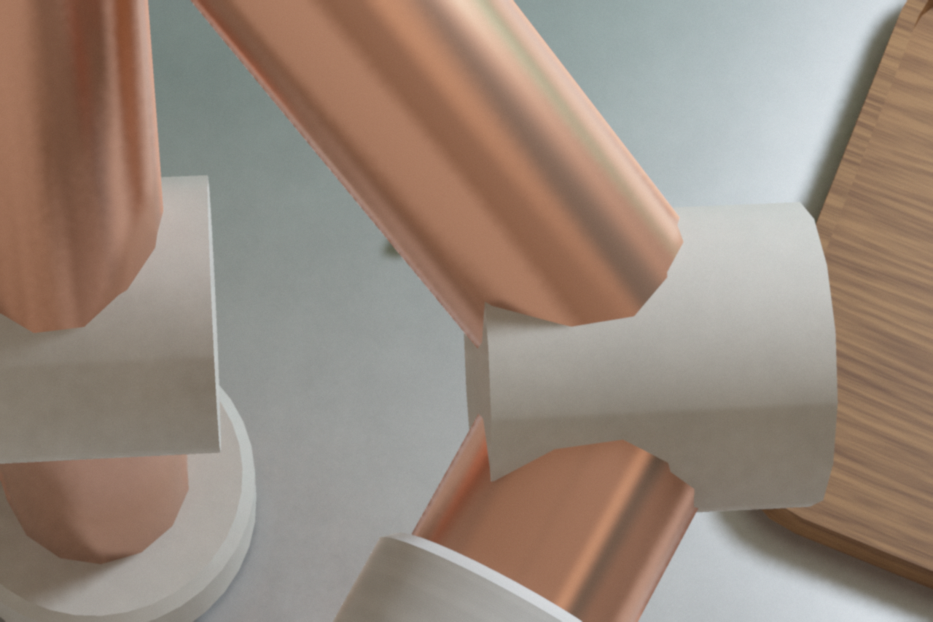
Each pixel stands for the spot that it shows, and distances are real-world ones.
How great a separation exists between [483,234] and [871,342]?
0.35 metres

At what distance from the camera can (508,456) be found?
0.68 m

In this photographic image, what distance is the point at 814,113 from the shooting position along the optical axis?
1.02m

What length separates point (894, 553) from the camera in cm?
93.9

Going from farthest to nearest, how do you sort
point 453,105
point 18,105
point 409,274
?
point 409,274
point 18,105
point 453,105

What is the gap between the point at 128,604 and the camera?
2.954 ft

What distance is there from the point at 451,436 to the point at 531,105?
31.9 cm

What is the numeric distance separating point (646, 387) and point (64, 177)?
0.16 metres

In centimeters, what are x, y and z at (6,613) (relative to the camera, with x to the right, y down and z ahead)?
(-15.2, 10.0, 91.4)

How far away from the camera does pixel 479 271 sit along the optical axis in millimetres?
671

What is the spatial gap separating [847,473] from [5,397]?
336mm

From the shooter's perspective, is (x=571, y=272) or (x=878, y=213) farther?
(x=878, y=213)

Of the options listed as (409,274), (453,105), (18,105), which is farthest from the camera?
(409,274)

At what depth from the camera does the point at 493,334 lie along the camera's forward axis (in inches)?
26.51

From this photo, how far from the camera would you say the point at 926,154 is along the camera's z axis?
101.1 cm

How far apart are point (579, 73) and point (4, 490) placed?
270mm

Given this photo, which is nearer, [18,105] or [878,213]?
[18,105]

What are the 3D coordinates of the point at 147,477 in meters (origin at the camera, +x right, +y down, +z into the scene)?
(-0.098, 0.051, 0.849)

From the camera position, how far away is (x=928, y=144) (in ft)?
3.32

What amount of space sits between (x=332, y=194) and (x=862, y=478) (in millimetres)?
214

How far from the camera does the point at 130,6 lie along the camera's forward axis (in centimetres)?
69.5

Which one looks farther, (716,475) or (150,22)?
(150,22)

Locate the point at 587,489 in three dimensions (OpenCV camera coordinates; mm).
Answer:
(29, 44, 677)
